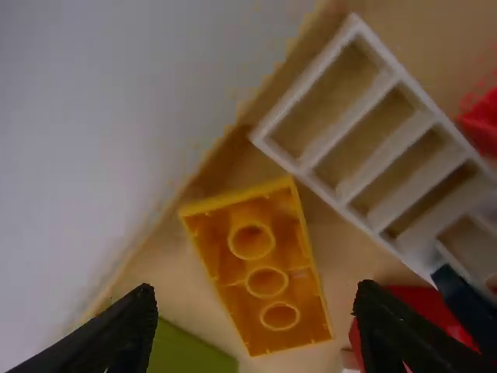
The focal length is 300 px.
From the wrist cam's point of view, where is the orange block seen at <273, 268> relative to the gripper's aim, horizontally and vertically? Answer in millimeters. Right by 5 mm, then up by 9 mm.
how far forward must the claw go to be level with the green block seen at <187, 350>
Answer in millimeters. 19 mm.
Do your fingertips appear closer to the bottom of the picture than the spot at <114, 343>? No.
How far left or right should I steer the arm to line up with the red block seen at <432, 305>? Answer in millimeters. Right by 73 mm.
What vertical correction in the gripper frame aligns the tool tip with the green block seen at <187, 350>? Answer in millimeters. Down by 51 mm.
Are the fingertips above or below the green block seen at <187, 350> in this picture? Above.
